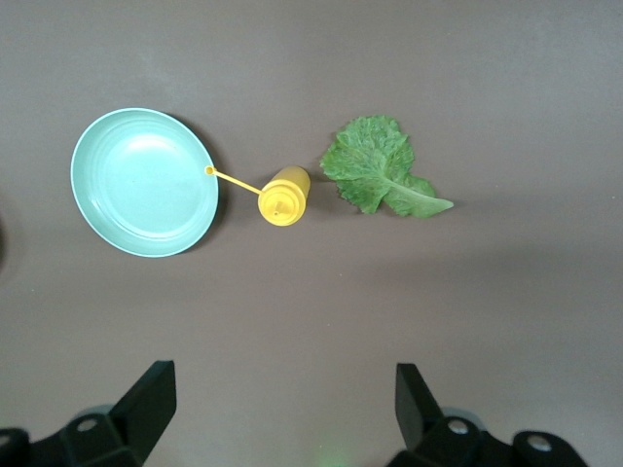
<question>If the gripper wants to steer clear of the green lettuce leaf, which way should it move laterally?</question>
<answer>left</answer>
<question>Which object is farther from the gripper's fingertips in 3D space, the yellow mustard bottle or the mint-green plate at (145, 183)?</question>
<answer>mint-green plate</answer>
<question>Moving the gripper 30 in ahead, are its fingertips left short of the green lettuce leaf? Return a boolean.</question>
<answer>False</answer>
